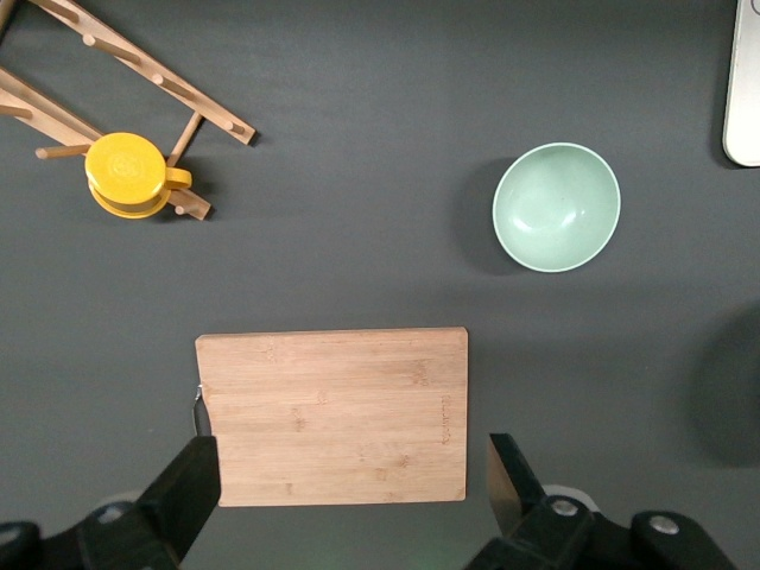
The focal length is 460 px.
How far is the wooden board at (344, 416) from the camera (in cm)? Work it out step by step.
Physical span: about 32.4 cm
Endpoints: (210, 420), (465, 414)
Apparent span = sqrt((465 - 210)^2 + (420 - 414)^2) = 255 px
Depth = focal length * physical span / apparent span = 460 * 32.4 / 255 = 58.4 cm
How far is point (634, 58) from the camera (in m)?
0.498
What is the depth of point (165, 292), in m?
0.557
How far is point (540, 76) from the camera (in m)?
0.502
